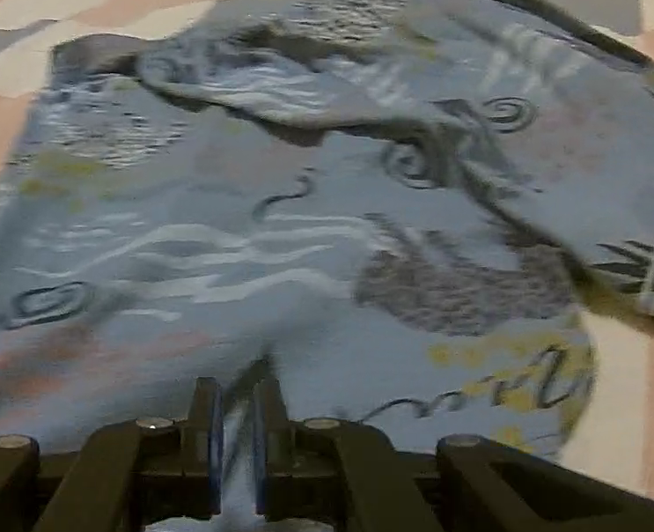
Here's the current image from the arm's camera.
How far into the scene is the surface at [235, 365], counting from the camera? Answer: 8.9 in
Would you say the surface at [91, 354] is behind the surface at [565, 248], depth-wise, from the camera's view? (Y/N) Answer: N
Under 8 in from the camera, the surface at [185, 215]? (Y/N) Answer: N
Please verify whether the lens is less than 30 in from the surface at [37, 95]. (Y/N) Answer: Y
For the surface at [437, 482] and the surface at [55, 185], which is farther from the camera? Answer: The surface at [55, 185]
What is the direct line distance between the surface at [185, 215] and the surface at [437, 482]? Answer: 8.6 in
